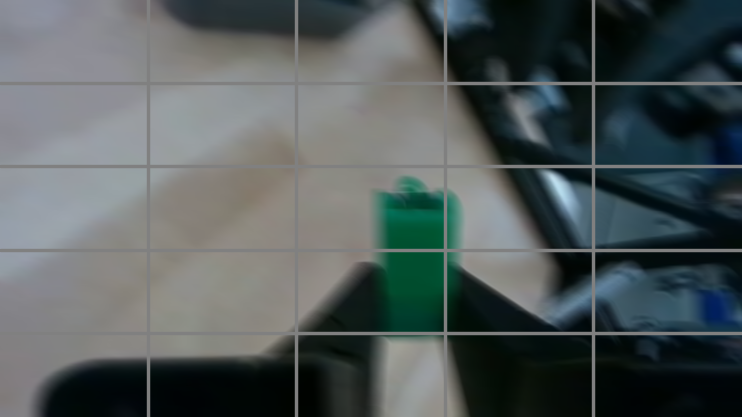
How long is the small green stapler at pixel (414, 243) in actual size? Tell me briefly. Roughly 3.9 centimeters.
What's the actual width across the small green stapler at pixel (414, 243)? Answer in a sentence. I'd estimate 1.8 centimeters.
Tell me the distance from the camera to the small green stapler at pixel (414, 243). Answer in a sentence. Its depth is about 8.6 centimeters.
